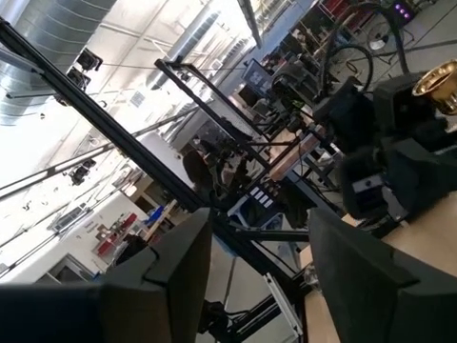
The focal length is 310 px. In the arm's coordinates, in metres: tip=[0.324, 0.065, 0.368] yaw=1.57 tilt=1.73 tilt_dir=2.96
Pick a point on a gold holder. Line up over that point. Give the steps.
Gold holder: pixel (442, 85)
Going straight down, the gripper lands: below the image
Gap right in the image: about 0.142 m
Gap up in the image: about 0.122 m
Image right, in the arm's axes = (cos(yaw), sin(yaw)) = (cos(1.57), sin(1.57)) = (0.001, 1.000)
Image up, in the arm's axes = (-sin(yaw), cos(yaw)) = (-1.000, 0.001)
Move = gap right * image right + gap up * image up = 0.142 * (0.001, 1.000) + 0.122 * (-1.000, 0.001) = (-0.122, 0.142) m
Goal = tip + move = (0.324, 0.065) + (-0.122, 0.142) = (0.202, 0.207) m
Distance to move = sqrt((-0.122)^2 + 0.142^2) = 0.187 m
Lined up before moving (within 0.02 m)? 0.187 >= 0.02, so no
